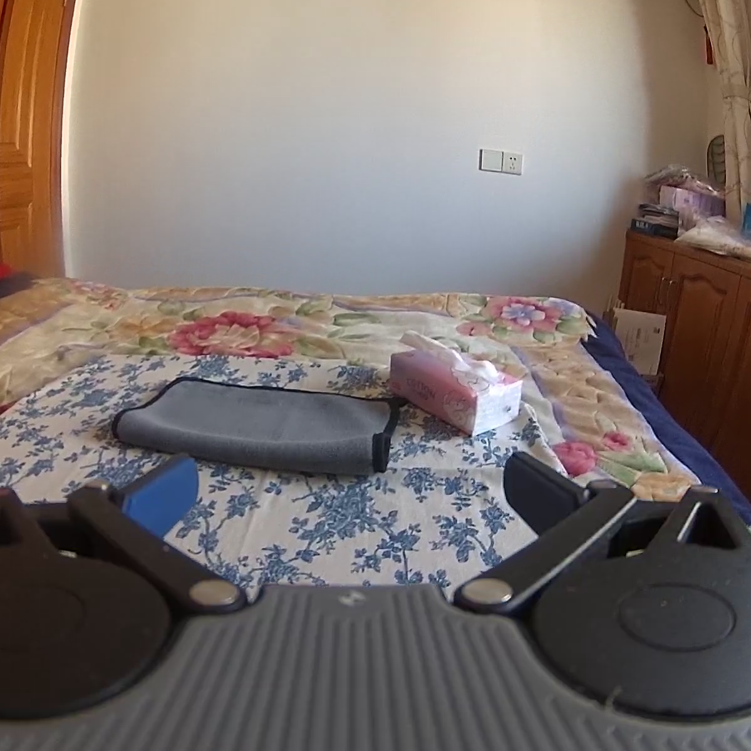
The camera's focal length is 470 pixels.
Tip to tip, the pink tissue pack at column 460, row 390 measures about 7.1 inches.
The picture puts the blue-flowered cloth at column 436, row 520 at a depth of 15.3 inches.
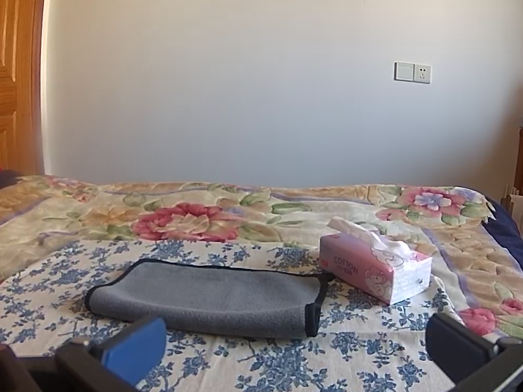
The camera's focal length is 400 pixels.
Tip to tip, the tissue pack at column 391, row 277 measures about 7.1 inches.
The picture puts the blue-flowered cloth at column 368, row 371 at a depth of 15.6 inches.
